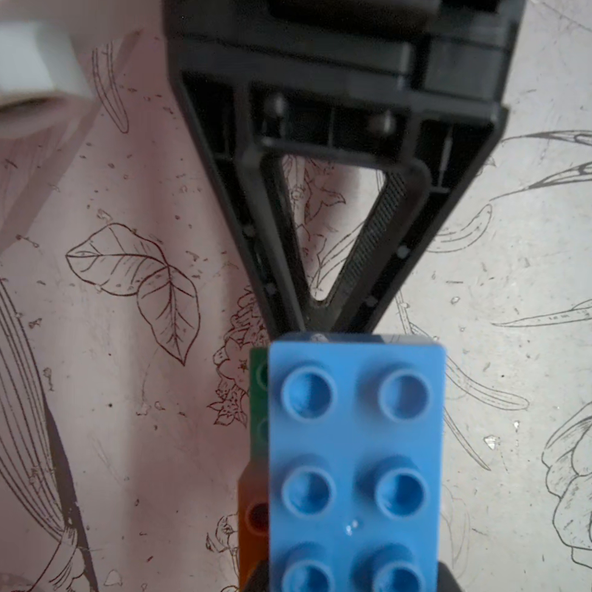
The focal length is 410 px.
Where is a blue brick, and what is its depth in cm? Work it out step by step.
Position in the image: (358, 389)
Opposite edges: (269, 514), (439, 516)
Apparent size = √((439 − 269)² + (516 − 514)²) = 170 px
True size ≈ 3.3 cm
Depth = focal length × true size ÷ apparent size = 410 × 3.3 ÷ 170 = 8.0 cm
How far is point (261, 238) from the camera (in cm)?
10.4
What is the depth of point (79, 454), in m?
0.183
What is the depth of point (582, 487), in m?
0.201
